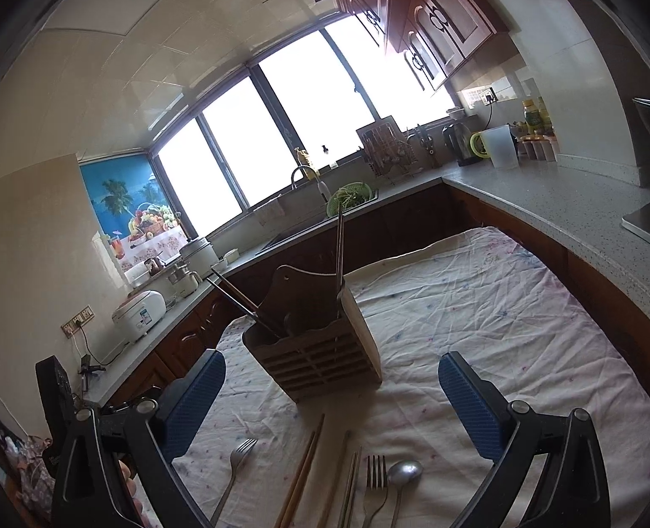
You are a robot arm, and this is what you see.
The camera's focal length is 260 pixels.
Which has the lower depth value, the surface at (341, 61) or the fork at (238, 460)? The fork at (238, 460)
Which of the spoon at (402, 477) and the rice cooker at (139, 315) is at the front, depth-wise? The spoon
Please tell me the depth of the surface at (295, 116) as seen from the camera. 1817 millimeters
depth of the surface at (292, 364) 325 millimeters
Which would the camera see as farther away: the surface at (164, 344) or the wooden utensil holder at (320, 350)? The surface at (164, 344)
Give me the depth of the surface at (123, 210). 1655 millimeters
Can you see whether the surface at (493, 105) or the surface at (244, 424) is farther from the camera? The surface at (493, 105)
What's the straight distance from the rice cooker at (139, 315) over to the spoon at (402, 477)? 1471 millimeters
